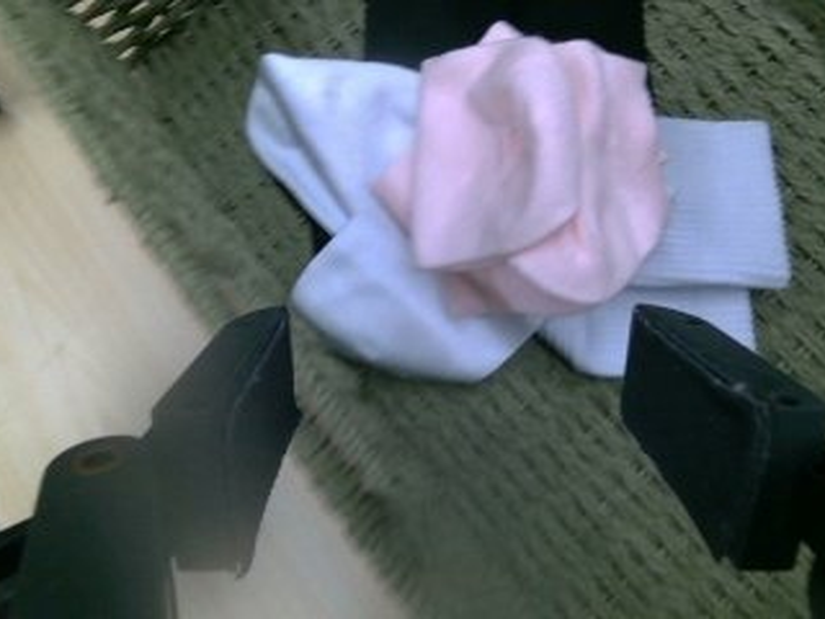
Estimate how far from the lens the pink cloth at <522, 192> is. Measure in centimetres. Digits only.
18.7
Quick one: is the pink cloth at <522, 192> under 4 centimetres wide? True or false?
False
